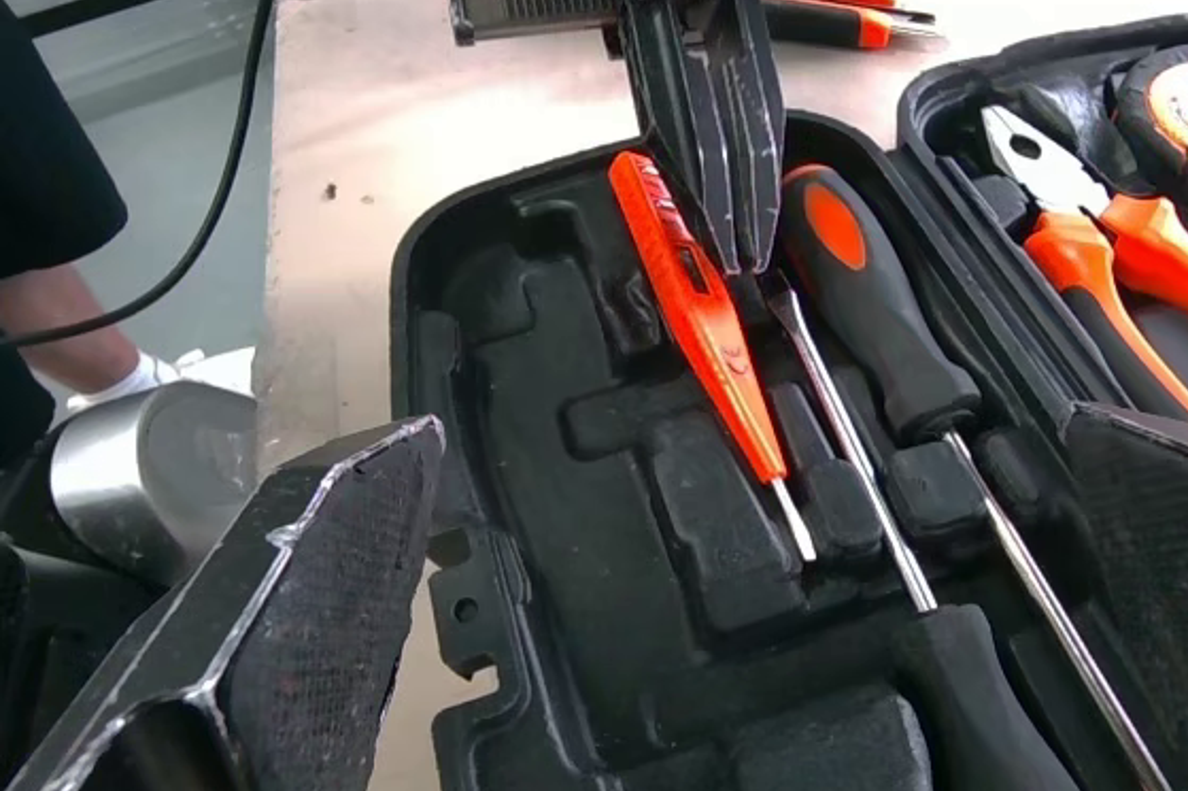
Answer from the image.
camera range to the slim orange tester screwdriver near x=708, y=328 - 19 cm
